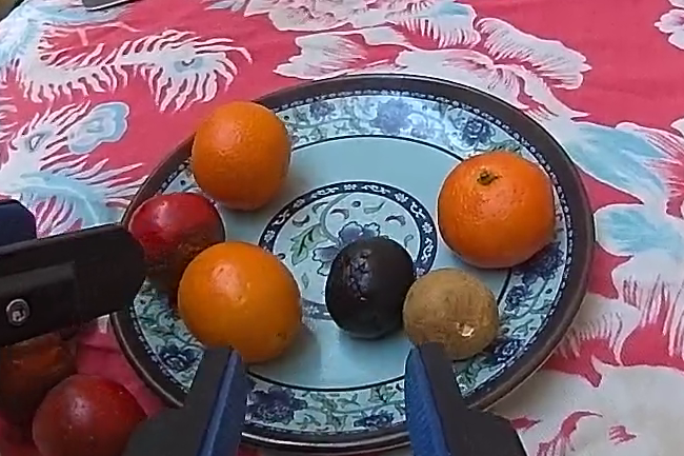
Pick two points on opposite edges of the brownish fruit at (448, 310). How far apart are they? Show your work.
Actual size ≈ 2.5 cm
Edge pixels: (408, 293), (499, 333)
Size in the image = √((499 - 408)² + (333 - 293)²) = 99 px
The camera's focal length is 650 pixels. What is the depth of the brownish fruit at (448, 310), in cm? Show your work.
Depth = focal length · actual size / size in the image = 650 · 2.5 / 99 = 16.4 cm
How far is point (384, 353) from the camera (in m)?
0.172
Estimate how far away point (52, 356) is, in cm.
16.7
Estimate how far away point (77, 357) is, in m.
0.191
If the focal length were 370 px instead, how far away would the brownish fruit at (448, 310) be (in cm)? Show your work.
Depth = focal length · actual size / size in the image = 370 · 2.5 / 99 = 9.3 cm
